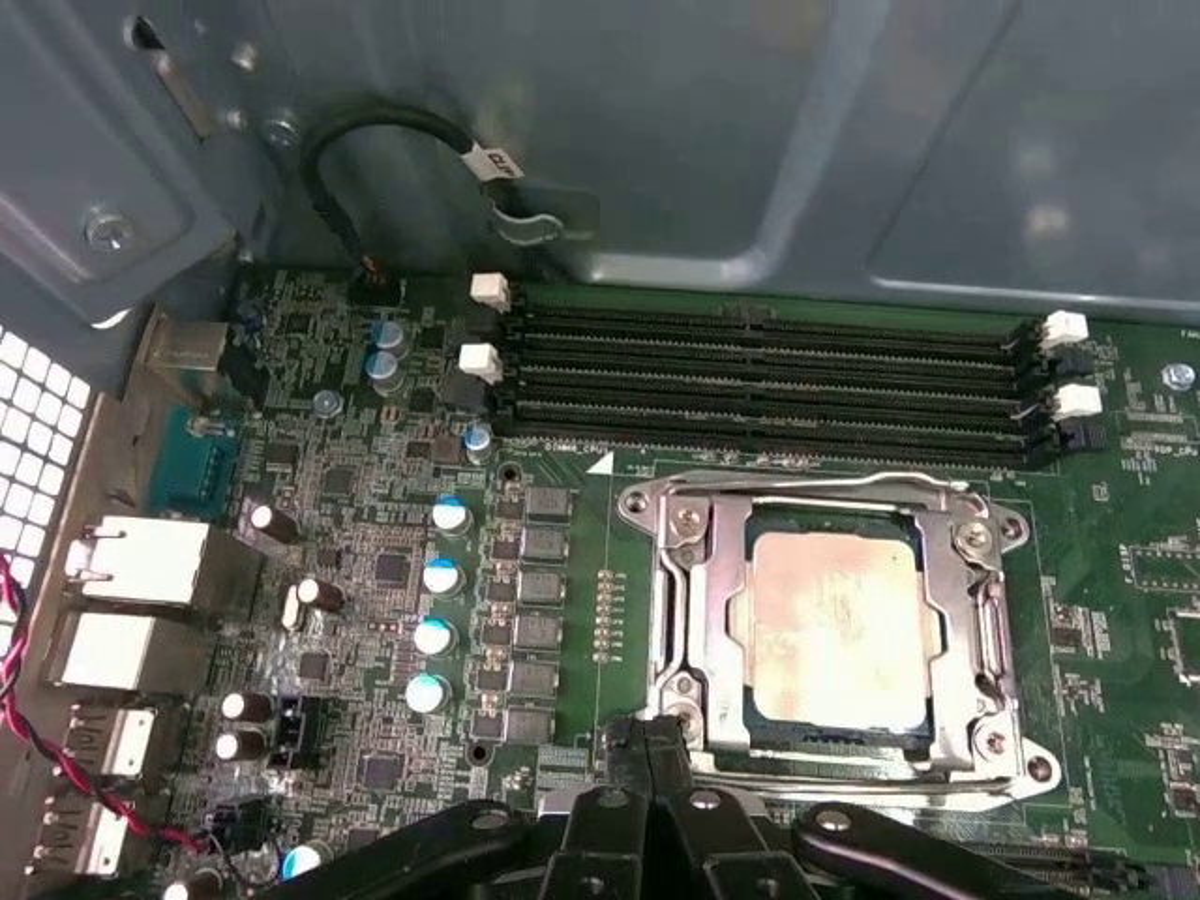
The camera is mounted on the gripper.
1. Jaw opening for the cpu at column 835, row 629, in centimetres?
4.4 cm
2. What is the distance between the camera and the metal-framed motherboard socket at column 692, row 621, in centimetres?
17.1 cm
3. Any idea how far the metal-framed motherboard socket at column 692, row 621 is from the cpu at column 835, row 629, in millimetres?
32 mm
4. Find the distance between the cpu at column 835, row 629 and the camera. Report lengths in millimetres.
168 mm
